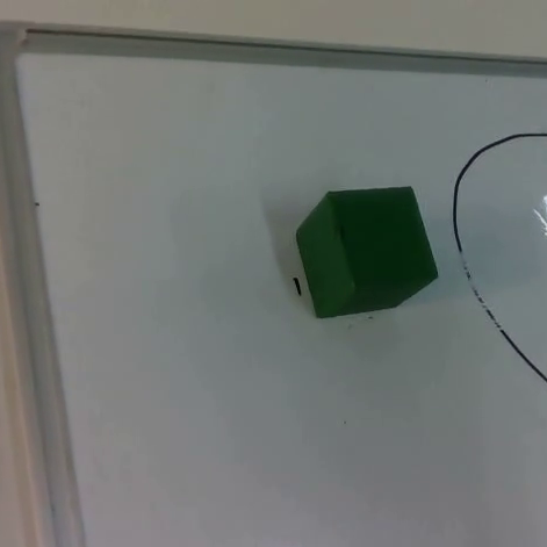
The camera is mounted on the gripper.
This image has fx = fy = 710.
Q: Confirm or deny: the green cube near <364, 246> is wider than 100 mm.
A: no
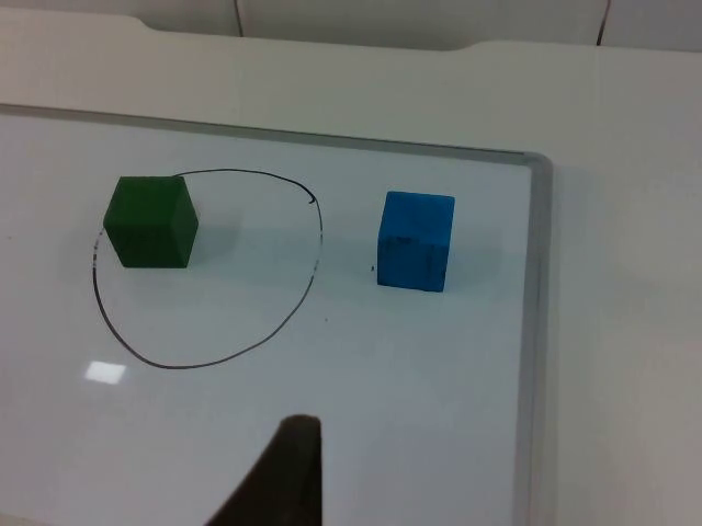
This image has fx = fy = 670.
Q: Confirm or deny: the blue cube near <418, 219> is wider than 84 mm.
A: no
